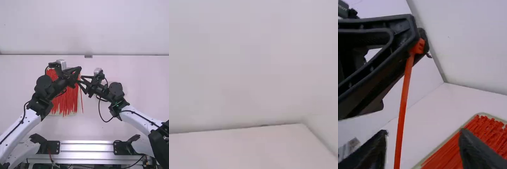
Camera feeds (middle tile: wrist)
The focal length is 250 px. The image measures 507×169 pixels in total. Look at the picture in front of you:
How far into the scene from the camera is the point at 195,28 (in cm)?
50.4

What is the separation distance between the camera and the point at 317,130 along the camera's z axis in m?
1.02

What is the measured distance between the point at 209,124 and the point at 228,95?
0.340 ft

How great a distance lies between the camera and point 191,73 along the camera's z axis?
565mm

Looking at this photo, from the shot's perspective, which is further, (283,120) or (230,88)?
(283,120)

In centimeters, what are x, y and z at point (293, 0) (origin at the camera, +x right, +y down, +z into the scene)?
(9.8, -20.4, 61.3)

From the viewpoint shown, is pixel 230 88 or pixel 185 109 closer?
pixel 185 109

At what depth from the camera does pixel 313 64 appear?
0.84 meters

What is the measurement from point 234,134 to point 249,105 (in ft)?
0.32

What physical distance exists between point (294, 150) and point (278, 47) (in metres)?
0.37

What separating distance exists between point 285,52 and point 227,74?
0.615ft

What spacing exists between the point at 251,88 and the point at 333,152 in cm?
47.8

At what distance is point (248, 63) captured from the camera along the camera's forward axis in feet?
2.15

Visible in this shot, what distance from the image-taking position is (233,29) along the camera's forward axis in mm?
562

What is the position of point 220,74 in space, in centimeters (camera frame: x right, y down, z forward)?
(-8.0, -2.4, 62.0)

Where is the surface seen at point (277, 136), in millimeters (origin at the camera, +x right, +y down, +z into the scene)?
(84, 183, 866)

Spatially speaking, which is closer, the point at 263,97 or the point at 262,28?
the point at 262,28

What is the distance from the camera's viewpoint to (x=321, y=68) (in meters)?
0.89

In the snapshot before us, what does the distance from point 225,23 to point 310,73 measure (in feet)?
1.40

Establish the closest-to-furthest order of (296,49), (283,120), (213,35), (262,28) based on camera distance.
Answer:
(213,35) < (262,28) < (296,49) < (283,120)

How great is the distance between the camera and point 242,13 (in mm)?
549

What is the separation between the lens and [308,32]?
0.72 meters

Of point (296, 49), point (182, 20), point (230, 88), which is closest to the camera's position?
point (182, 20)
